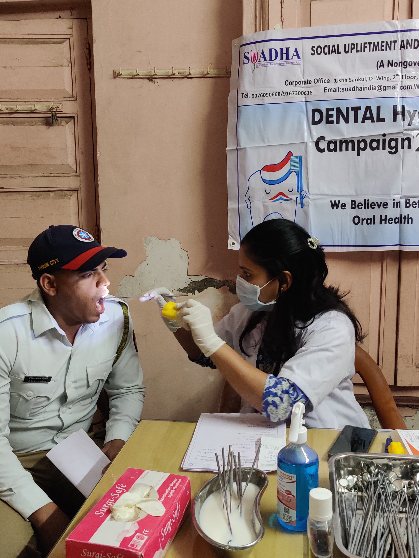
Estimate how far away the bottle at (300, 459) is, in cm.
102.1
